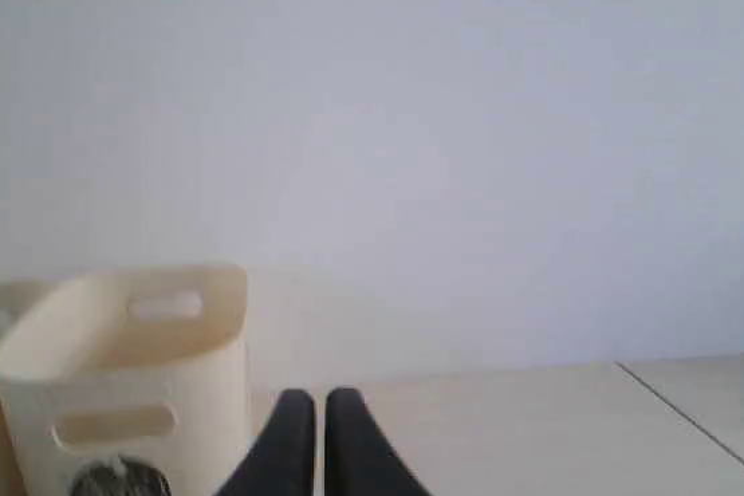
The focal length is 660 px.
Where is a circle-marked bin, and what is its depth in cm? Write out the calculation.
Position in the image: (119, 376)
Edge pixels: (8, 423), (246, 405)
Size in pixels = sqrt((246 - 8)^2 + (423 - 405)^2) = 239 px
True size: about 15.9 cm
Distance = focal length * true size / size in pixels = 660 * 15.9 / 239 = 43.9 cm
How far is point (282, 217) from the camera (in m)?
0.66
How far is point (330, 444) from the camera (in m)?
0.10
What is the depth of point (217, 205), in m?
0.65
